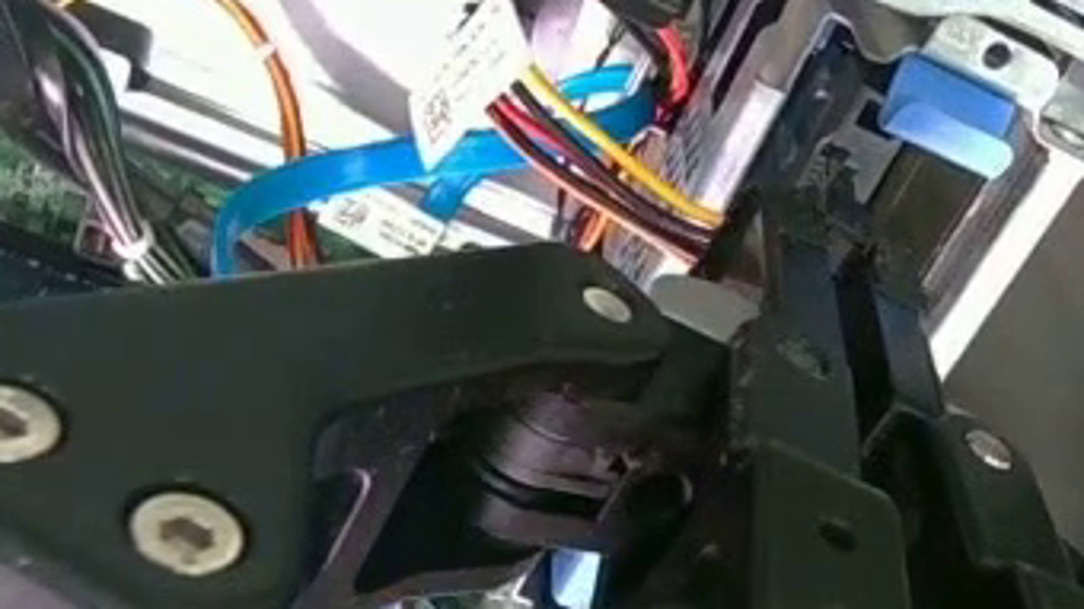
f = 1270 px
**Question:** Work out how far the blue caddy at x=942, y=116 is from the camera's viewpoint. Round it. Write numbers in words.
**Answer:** Fifteen centimetres

